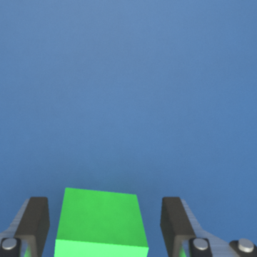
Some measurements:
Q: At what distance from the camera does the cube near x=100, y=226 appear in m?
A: 0.155m from the camera.
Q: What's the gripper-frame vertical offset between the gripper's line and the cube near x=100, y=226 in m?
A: It's 0.026m down.
